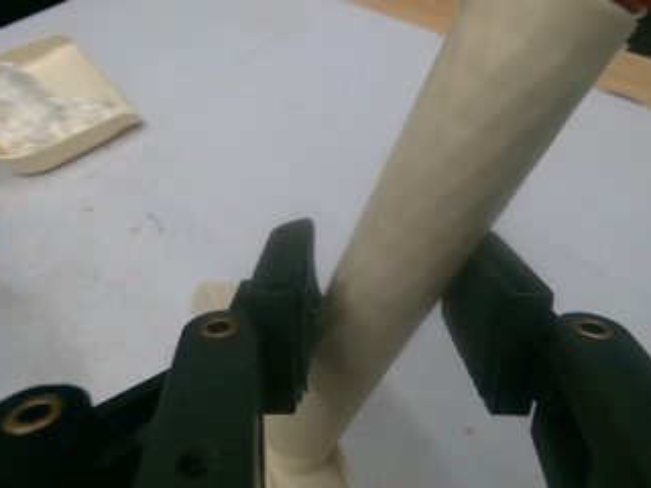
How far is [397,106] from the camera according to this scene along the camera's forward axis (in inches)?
12.94

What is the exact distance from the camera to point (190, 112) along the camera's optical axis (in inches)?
13.85

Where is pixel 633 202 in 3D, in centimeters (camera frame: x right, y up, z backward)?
(18.3, 2.5, -25.2)

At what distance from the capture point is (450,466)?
0.180 m

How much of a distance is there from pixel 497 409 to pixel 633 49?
177.2cm

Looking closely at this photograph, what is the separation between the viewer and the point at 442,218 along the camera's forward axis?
0.250ft

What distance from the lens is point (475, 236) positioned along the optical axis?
8.0cm

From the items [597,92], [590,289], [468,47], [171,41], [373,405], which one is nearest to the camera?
[468,47]

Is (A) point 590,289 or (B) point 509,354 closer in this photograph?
(B) point 509,354

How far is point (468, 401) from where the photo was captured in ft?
0.638

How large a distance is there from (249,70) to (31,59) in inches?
8.69

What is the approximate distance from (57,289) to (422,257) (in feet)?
0.818

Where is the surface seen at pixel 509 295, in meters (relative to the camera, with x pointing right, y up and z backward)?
(0.030, -0.008, -0.071)

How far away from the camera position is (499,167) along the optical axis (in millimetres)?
70

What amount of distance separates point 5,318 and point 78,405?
9.56 inches

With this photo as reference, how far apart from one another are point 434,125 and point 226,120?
29.5 centimetres

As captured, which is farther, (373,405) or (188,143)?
(188,143)

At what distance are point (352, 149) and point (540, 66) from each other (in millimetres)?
248

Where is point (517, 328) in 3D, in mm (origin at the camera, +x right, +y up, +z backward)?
(32, -14, -72)

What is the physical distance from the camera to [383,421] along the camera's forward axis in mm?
194

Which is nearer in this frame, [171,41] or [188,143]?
[188,143]

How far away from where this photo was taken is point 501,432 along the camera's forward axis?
18.5cm

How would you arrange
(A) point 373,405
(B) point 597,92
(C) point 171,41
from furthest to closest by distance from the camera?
(C) point 171,41, (B) point 597,92, (A) point 373,405
